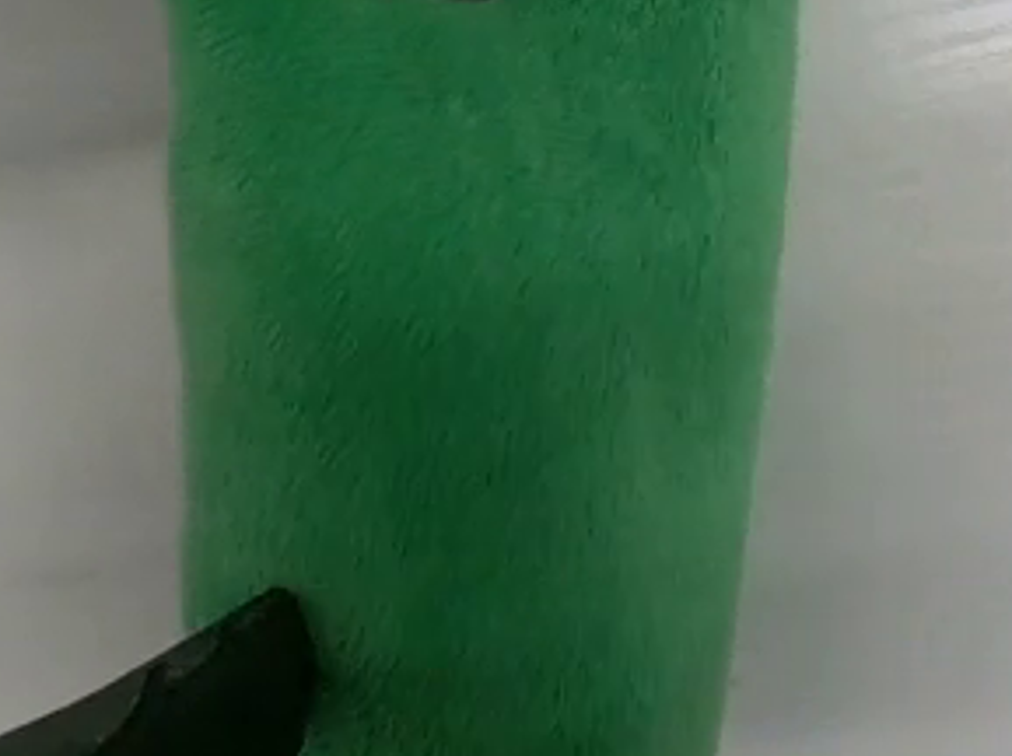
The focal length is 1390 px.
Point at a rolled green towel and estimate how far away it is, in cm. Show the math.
Location: (481, 306)
Opposite edges: (183, 397), (765, 397)
Apparent size = 765 - 183 = 582 px
Actual size ≈ 6.8 cm
Distance = focal length * actual size / apparent size = 1390 * 6.8 / 582 = 16.2 cm
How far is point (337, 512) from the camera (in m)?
0.15
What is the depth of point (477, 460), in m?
0.15
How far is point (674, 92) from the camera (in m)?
0.15
